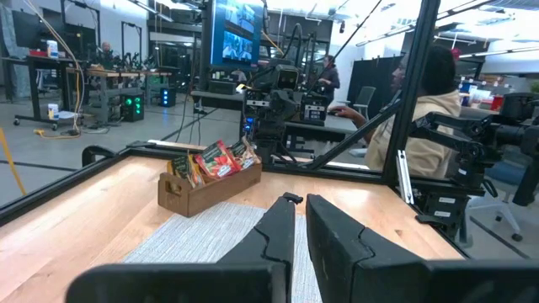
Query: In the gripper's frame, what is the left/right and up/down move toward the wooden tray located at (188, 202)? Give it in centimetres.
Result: 15.2 centimetres to the left / 17.8 centimetres down
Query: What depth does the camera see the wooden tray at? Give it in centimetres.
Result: 46.0 centimetres
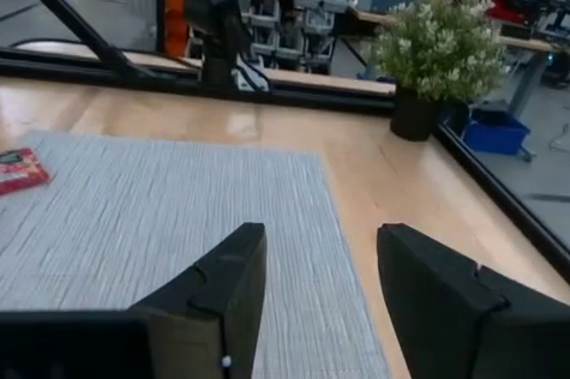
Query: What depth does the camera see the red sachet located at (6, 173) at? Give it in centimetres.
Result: 36.9 centimetres
